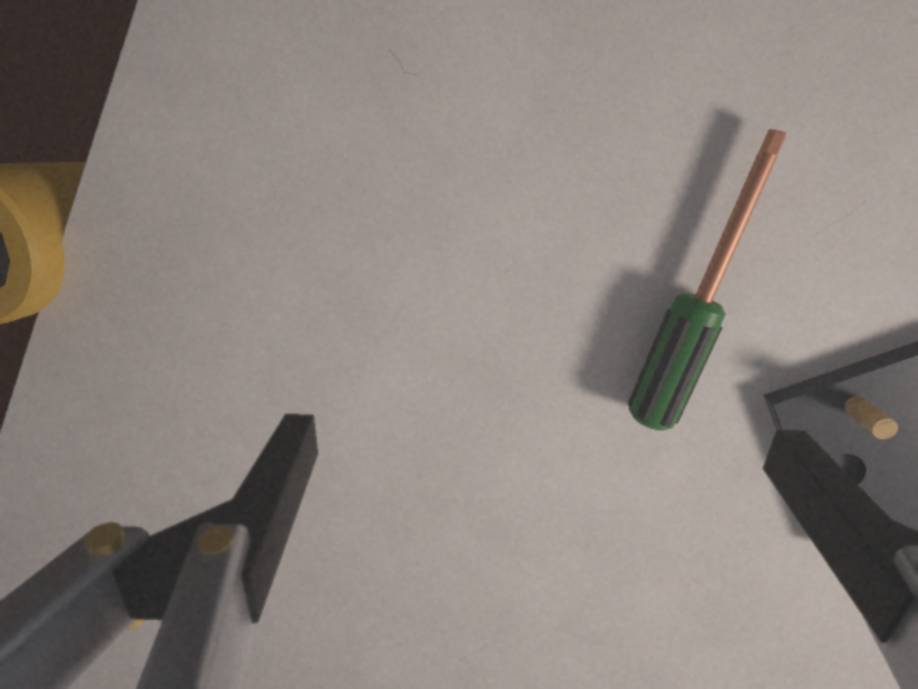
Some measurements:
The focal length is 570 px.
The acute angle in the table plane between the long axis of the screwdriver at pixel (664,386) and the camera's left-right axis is 74°.
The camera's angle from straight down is 20°.
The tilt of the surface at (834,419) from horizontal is 0°.
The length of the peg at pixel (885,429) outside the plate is 2.6 centimeters.
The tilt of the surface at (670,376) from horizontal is 7°.
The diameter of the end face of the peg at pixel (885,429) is 1.0 centimeters.
